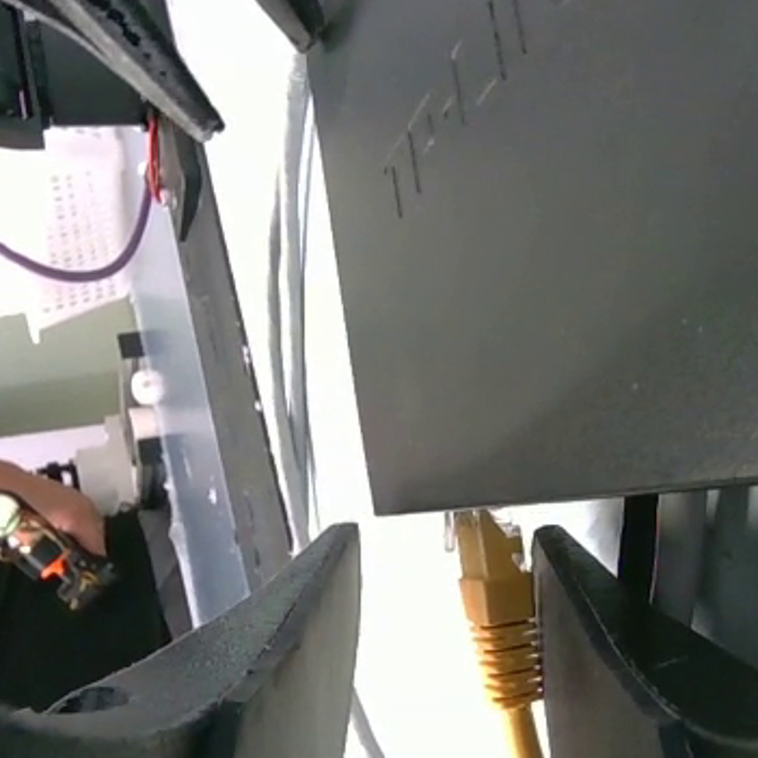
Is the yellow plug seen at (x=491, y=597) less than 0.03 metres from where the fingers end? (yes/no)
yes
